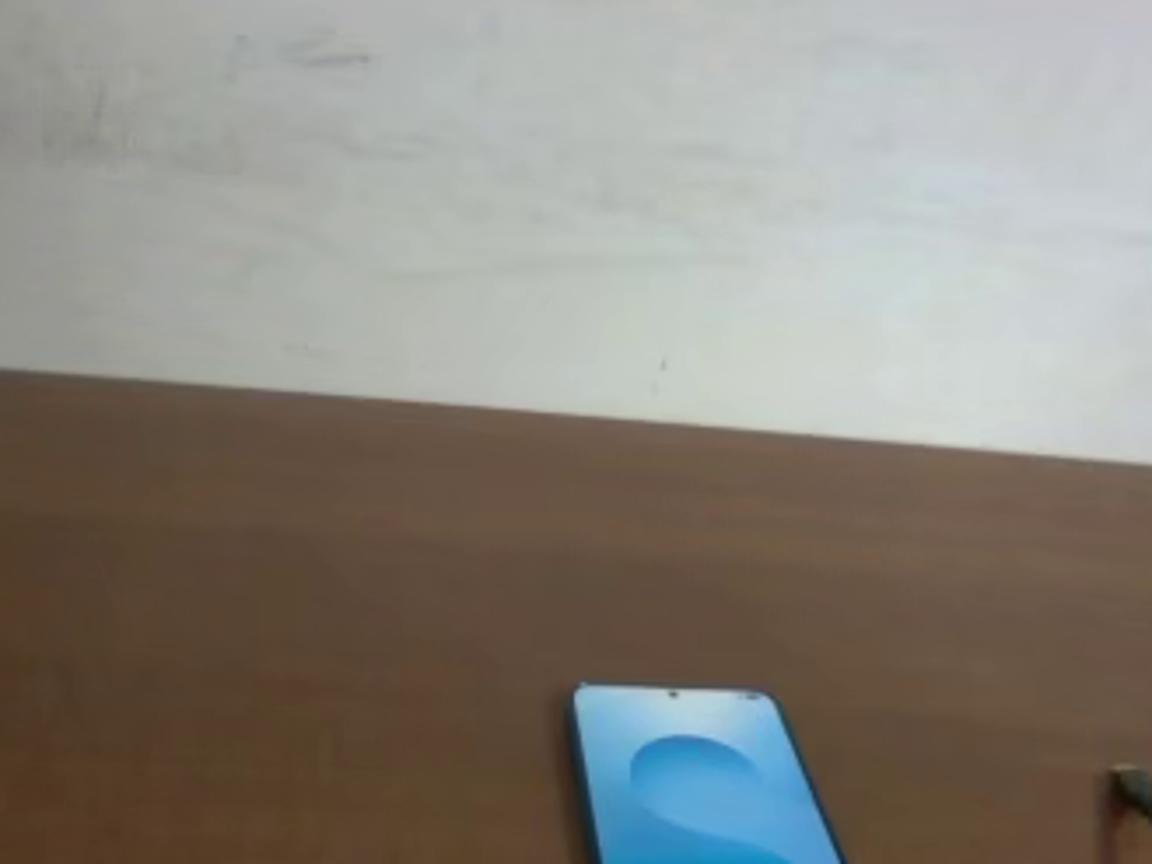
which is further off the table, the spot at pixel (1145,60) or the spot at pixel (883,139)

spot at pixel (1145,60)

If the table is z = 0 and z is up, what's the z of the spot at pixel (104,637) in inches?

0

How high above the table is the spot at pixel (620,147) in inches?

6

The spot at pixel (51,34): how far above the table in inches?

7

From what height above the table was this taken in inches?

10

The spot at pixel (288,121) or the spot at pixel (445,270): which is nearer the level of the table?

spot at pixel (445,270)

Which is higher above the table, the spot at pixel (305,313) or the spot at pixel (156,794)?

spot at pixel (305,313)

